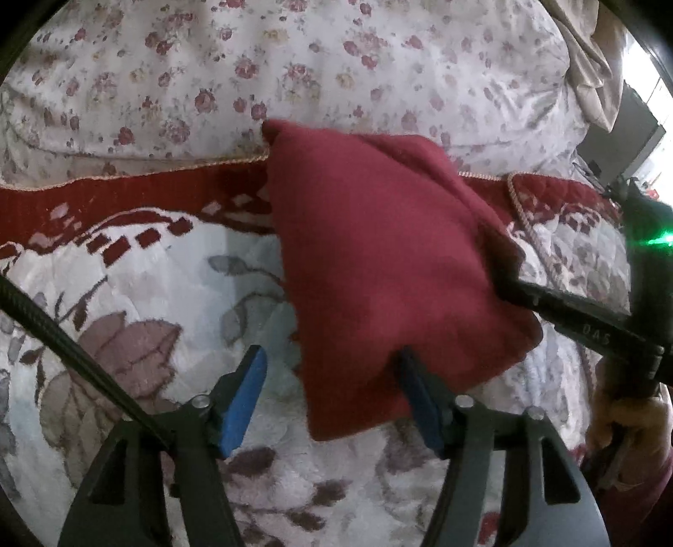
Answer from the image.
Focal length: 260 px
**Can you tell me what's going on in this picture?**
A gripper with two open, blue-padded fingers is in front of a dark red piece of cloth over floral bedding, while a hand at the right holds a black device with a green light.

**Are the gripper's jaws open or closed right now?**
They are open.

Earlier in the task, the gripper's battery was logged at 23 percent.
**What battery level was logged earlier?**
23 percent

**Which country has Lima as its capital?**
Peru

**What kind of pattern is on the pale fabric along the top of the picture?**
It has a print of small reddish-pink flowers.

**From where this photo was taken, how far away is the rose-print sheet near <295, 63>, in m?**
0.218 metres

